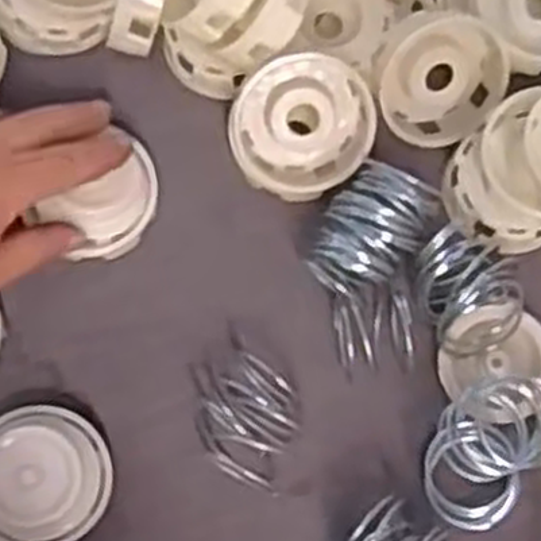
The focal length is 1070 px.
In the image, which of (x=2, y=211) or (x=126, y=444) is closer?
(x=2, y=211)

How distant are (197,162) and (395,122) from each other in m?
0.095

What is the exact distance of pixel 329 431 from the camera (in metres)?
0.473

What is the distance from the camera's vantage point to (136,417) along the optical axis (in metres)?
0.482

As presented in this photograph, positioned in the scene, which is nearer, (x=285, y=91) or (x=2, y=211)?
(x=2, y=211)

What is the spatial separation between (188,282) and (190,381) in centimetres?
4.5

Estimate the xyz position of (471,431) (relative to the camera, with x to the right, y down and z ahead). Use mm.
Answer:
(87, 69, 457)

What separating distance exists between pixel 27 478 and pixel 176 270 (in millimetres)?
115

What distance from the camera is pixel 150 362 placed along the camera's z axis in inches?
19.17

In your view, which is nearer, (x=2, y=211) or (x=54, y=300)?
(x=2, y=211)

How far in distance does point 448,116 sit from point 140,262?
16.2 centimetres

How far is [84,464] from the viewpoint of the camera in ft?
1.473

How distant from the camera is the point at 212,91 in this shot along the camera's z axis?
1.679 ft

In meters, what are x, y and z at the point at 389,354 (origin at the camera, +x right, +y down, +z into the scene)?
(0.053, 0.038, 0.478)

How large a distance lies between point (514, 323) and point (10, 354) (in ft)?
0.747

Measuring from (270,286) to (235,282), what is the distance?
0.053 ft

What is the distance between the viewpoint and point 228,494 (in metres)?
0.467

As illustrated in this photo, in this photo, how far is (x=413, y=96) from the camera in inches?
19.80

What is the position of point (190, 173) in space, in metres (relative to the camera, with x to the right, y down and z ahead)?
(-0.037, -0.045, 0.508)

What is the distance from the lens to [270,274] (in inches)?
19.33

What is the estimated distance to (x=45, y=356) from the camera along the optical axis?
488 millimetres
